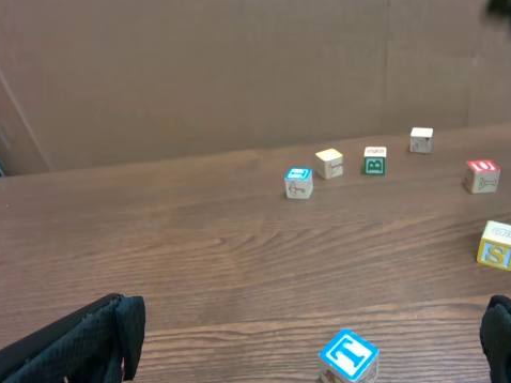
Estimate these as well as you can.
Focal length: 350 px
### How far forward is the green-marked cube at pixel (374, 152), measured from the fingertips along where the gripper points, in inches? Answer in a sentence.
Measured along the approach axis, the fingertips are short of the green-marked cube at pixel (374, 152) by 15.6 in.

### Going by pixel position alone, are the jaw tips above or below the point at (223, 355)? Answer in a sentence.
In the picture, the jaw tips are above the point at (223, 355).

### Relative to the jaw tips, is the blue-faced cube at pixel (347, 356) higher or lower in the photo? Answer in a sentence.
The blue-faced cube at pixel (347, 356) is lower in the photo.

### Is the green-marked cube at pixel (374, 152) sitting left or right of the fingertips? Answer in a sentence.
To grasp the green-marked cube at pixel (374, 152), the jaws have to slide right.

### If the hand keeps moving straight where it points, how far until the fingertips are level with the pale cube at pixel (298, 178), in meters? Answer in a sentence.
Along the gripper's pointing direction, the pale cube at pixel (298, 178) lies ahead of the fingertips by 0.341 m.

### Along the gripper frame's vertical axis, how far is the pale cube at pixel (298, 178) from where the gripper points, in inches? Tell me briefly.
Shift 4.4 in down.

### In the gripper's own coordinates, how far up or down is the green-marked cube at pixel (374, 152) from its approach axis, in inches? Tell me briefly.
It's 3.8 in down in the gripper's frame.

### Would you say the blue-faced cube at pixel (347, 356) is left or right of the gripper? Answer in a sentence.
To bring the tool in line with the blue-faced cube at pixel (347, 356), nudge it right.

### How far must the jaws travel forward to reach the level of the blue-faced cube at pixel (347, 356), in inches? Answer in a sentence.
Along where the gripper points, the separation between its tips and the blue-faced cube at pixel (347, 356) is 3.4 in.

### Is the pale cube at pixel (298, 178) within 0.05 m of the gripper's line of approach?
nope

